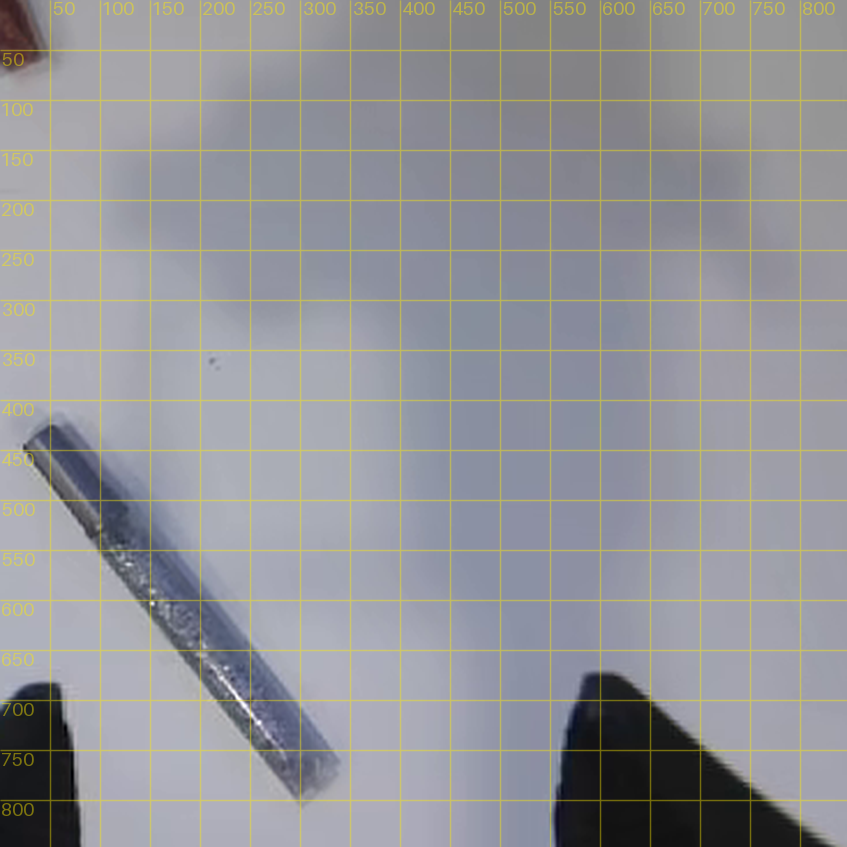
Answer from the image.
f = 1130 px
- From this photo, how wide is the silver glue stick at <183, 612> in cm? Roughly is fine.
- 2 centimeters.
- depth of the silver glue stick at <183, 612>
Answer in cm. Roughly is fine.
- 32 centimeters.
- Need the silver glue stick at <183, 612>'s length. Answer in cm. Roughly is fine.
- 13 centimeters.
